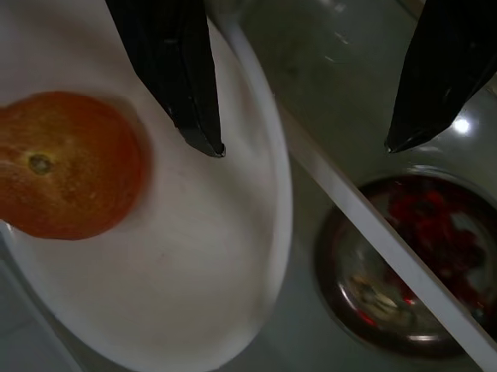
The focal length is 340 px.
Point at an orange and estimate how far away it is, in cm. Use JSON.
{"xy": [64, 166], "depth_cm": 13.3}
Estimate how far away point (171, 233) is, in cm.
16.7
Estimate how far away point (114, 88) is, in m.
0.150
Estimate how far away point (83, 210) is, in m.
0.142
